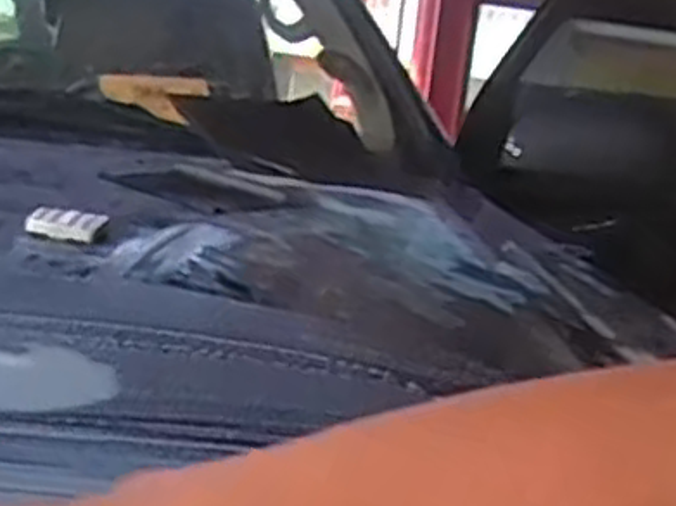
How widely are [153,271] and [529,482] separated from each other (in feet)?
1.419

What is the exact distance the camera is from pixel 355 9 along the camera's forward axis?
1.823 m

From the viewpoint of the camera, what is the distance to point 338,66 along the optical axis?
5.728 feet

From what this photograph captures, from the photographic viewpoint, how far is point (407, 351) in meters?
0.692

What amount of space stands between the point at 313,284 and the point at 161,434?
29.8 cm

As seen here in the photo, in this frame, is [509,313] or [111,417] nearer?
[111,417]

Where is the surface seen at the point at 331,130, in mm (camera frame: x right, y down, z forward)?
(-12, -167, 1504)

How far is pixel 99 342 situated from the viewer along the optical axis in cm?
59.7

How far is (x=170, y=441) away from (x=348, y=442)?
0.176 metres

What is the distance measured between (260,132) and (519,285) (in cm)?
60.4

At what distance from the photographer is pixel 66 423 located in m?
0.500

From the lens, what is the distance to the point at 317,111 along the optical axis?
1521 mm

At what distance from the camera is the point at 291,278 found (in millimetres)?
783

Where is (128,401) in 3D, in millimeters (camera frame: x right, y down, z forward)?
(-106, 75, 537)

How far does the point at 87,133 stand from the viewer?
1264 millimetres

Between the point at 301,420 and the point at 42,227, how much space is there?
0.308 metres

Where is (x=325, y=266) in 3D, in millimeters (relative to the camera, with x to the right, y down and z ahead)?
(-11, 12, 845)

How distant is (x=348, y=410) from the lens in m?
0.577

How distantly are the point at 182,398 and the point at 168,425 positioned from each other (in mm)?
32
